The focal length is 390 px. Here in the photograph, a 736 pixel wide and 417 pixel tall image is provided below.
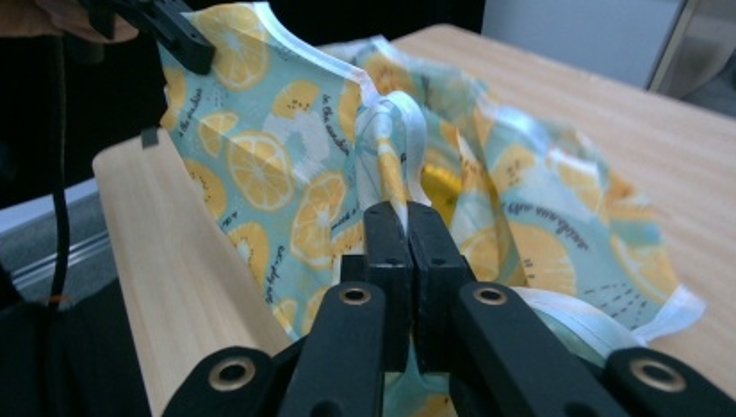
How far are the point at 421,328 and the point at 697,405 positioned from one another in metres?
0.043

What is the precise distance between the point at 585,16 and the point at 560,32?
0.314 feet

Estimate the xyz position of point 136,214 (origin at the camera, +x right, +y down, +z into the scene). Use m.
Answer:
(-0.243, 0.007, 0.402)

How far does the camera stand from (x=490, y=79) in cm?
53.4

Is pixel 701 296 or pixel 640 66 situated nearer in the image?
pixel 701 296

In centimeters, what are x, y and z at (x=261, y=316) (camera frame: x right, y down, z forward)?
(-8.2, 8.3, 29.5)

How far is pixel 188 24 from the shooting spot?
0.218 m

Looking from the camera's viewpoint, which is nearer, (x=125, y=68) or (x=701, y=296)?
(x=701, y=296)

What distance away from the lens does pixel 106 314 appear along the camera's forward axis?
1.304 ft

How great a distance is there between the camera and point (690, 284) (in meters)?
0.280

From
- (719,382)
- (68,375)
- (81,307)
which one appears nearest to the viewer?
(719,382)

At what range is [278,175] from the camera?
0.191m

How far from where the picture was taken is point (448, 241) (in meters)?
0.088

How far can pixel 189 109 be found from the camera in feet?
0.748

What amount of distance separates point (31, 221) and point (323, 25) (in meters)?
1.345

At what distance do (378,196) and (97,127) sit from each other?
1.401 metres

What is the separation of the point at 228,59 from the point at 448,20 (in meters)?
1.432

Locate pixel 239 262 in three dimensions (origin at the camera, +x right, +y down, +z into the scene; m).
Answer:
(-0.113, 0.048, 0.339)

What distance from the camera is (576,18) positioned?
134.8 centimetres

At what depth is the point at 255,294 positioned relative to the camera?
1.020 feet

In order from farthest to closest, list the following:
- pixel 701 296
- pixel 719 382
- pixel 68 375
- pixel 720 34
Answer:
pixel 720 34
pixel 68 375
pixel 701 296
pixel 719 382

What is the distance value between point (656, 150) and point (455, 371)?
0.427 m

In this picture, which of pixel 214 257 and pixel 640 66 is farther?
pixel 640 66
